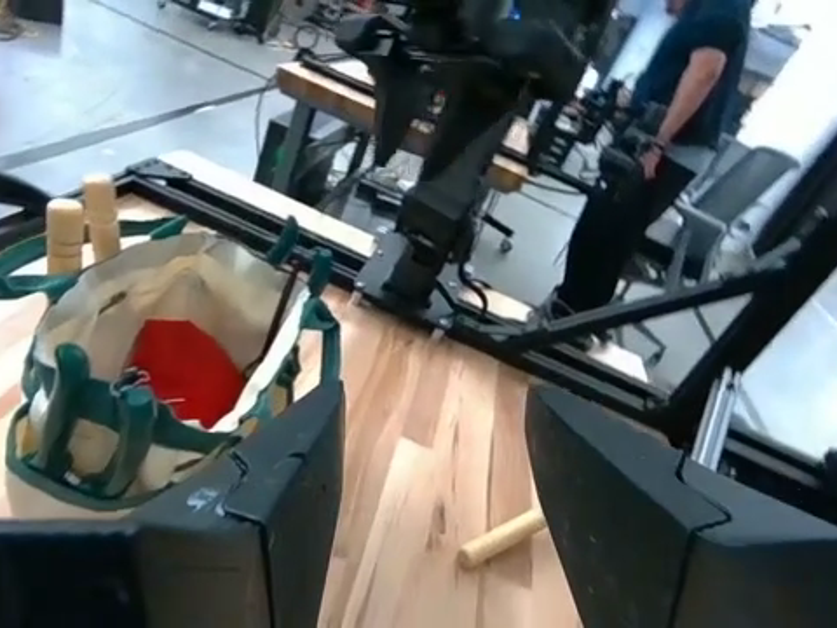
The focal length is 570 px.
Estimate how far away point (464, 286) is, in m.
0.77
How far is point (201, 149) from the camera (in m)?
3.03
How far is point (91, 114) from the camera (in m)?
2.86
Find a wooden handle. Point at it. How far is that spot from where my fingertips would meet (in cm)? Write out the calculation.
Where the fingertips would meet: at (437, 417), depth ~ 11.0 cm
Wooden handle: at (65, 210), depth ~ 28.6 cm
Ahead = object depth - fingertip depth = 28.6 - 11.0 = 17.6 cm
Right of the fingertips ~ -17.3 cm
Down from the fingertips ~ -7.5 cm
Total distance = sqrt(ahead**2 + right**2 + down**2) = sqrt(17.6**2 + (-17.3)**2 + (-7.5)**2) = 25.8 cm
